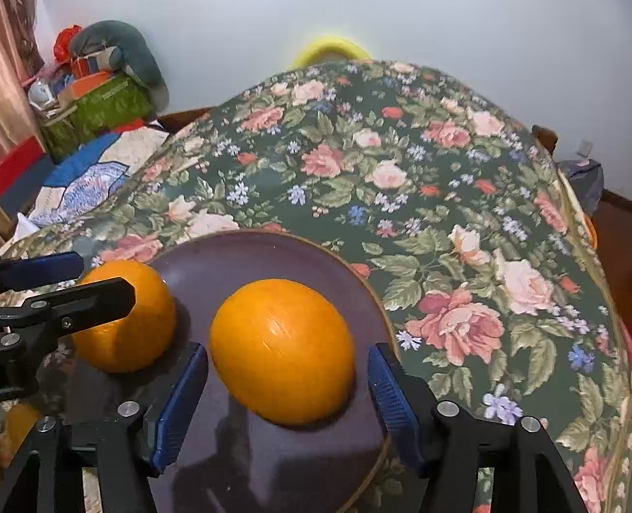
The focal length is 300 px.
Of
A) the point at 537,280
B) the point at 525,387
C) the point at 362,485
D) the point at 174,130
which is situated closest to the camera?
the point at 362,485

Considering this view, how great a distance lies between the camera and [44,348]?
0.069 meters

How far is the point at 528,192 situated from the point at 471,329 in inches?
8.25

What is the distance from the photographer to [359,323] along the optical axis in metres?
0.151

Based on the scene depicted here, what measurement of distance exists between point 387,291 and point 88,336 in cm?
17.3

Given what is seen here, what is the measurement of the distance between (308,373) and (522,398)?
130mm

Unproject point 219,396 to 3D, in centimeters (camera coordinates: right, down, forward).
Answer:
(-5.0, 7.4, 14.2)

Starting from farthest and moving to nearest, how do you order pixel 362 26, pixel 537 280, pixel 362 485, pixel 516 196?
pixel 362 26, pixel 516 196, pixel 537 280, pixel 362 485

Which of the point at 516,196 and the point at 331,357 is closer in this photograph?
the point at 331,357

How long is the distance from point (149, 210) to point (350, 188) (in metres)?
0.201

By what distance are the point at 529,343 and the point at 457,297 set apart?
0.191ft

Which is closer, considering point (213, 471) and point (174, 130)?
point (213, 471)

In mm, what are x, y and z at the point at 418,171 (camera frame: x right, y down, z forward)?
(108, -89, 296)

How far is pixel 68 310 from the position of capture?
0.279 feet

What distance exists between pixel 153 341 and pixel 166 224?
15.5 cm

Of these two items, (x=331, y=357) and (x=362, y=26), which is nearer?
(x=331, y=357)

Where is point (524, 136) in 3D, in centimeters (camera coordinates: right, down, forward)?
(29.8, -17.2, 32.9)

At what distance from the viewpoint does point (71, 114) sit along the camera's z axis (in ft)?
3.168

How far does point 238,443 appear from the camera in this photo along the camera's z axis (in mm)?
124

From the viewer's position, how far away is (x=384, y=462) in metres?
0.114

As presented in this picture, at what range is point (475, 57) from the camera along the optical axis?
2.981 ft

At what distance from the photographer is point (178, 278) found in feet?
0.628

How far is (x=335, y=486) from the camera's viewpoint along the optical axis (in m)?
0.098
